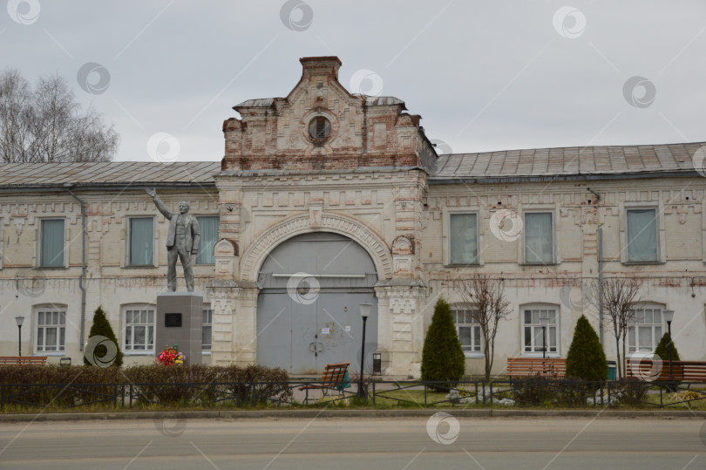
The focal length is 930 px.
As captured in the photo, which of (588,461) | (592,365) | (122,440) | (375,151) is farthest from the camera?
(375,151)

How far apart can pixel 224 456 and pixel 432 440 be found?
3.70 meters

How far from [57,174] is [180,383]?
1948 cm

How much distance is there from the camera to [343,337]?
104ft

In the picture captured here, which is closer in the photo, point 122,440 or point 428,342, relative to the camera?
point 122,440

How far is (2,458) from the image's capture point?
13.5 m

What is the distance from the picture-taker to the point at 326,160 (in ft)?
103

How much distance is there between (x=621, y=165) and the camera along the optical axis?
32469 millimetres

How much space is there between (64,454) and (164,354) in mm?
8552

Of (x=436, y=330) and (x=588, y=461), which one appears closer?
(x=588, y=461)

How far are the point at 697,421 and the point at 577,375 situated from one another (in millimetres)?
5699

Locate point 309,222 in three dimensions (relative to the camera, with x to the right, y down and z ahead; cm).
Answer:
(-147, -42, 3152)

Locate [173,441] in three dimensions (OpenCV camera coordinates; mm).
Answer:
(-2954, 3407, 15258)

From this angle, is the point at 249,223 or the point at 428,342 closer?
the point at 428,342

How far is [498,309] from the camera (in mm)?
29781

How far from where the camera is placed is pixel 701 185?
102ft

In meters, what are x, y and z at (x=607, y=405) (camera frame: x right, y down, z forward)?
(5.60, 3.75, 20.41)

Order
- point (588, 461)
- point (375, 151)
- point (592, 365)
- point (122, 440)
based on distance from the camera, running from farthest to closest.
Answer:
point (375, 151) → point (592, 365) → point (122, 440) → point (588, 461)

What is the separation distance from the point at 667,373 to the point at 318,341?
11350mm

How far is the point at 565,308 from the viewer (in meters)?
31.5

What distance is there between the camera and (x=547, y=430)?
1695cm

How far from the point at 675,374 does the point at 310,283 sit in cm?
1217

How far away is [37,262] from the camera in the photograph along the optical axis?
34.9m
